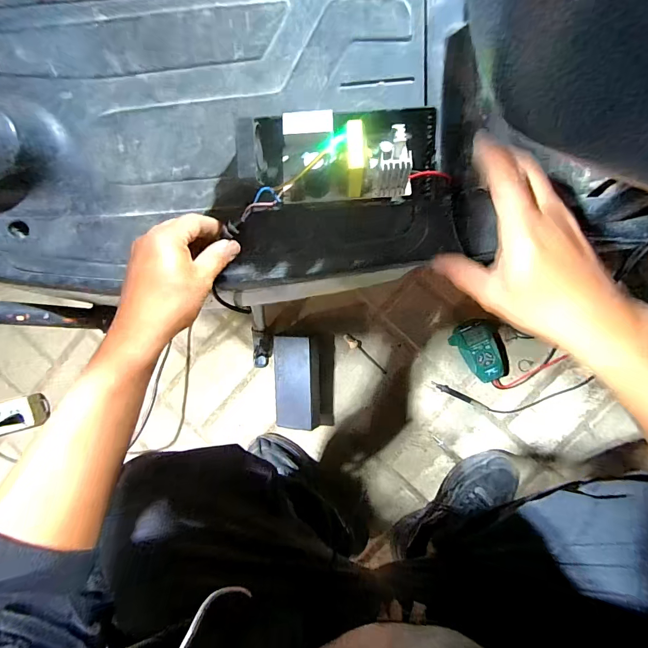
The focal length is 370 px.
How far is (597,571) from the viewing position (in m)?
0.34

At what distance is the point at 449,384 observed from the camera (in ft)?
2.25

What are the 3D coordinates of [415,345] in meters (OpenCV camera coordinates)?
(0.170, 0.041, 0.684)

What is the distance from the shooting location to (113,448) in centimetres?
28.2

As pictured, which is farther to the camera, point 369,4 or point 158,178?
point 158,178

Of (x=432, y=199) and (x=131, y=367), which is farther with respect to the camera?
(x=432, y=199)

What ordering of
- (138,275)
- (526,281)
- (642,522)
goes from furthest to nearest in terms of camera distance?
(642,522) > (138,275) > (526,281)

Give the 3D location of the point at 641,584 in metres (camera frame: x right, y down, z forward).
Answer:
(0.267, 0.220, 0.313)

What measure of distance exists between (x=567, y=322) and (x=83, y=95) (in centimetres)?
46.3

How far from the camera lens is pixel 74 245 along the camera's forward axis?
0.38 metres

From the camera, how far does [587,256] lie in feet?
0.78

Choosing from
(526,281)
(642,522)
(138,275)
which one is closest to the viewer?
(526,281)

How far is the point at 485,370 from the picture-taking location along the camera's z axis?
656mm

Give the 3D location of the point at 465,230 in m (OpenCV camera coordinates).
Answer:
(0.134, -0.088, 0.350)

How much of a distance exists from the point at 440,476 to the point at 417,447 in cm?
6.6

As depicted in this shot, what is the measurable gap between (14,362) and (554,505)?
0.95 metres

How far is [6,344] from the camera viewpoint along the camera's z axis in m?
0.74

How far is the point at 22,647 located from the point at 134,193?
0.36 m

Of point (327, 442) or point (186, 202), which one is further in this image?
point (327, 442)

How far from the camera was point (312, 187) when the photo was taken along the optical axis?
329mm

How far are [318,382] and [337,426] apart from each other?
0.10m

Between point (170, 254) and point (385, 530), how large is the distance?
2.142 ft

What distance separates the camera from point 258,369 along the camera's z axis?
70.7 centimetres
